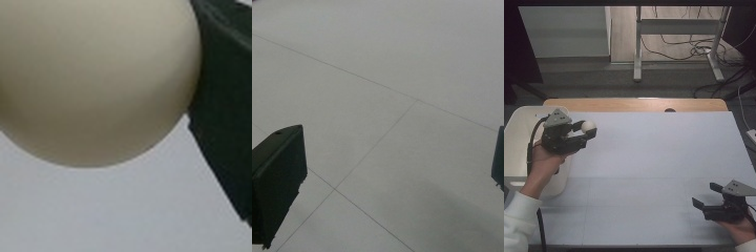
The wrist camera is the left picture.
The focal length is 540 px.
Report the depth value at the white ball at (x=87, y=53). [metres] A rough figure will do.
~0.10 metres
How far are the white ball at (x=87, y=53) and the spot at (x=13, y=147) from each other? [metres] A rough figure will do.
~0.24 metres
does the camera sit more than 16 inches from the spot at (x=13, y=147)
No
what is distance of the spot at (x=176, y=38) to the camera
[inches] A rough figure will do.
~4 inches
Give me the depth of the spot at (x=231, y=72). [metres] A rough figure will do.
~0.10 metres
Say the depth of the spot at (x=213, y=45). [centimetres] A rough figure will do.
~10 centimetres
